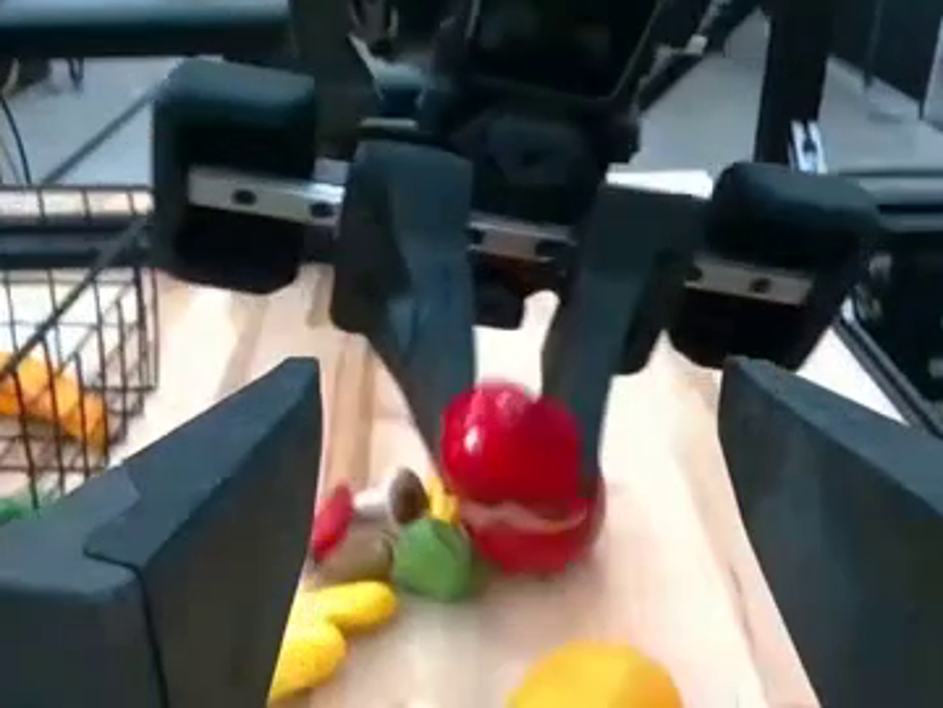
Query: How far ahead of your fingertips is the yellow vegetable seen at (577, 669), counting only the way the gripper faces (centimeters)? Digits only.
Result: 12.1
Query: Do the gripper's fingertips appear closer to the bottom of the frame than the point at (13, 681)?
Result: no
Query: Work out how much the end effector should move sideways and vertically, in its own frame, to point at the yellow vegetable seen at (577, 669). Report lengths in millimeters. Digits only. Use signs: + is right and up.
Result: 33, -176
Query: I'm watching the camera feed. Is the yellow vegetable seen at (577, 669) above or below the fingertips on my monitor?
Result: below
